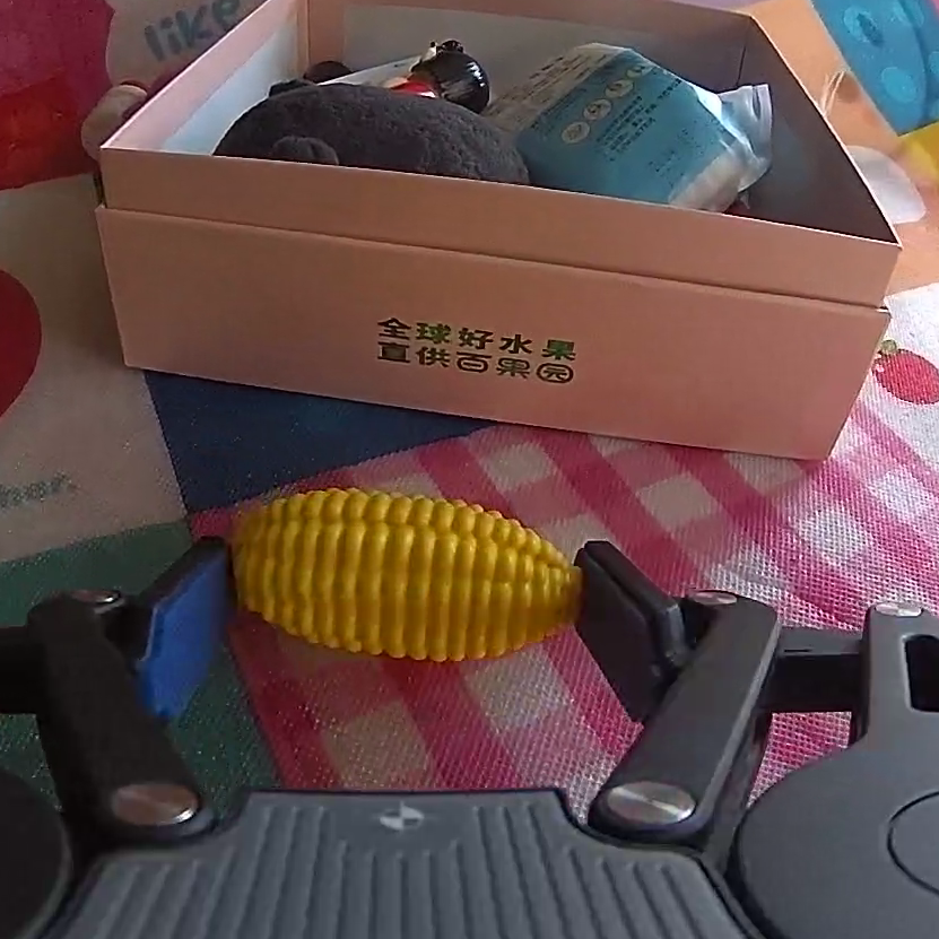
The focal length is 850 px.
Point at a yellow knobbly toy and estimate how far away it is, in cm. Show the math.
Pixel: (347, 571)
Endpoints: (395, 656), (412, 496)
Size in the image = √((412 - 395)² + (656 - 496)²) = 161 px
True size ≈ 2.5 cm
Distance = focal length · true size / size in the image = 850 · 2.5 / 161 = 13.2 cm
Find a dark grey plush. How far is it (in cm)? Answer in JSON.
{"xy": [373, 127], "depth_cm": 20.6}
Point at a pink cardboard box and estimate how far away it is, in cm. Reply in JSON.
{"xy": [536, 305], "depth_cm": 19.7}
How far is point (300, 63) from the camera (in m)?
0.352
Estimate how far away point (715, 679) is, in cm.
7.5
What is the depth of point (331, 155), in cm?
19.2
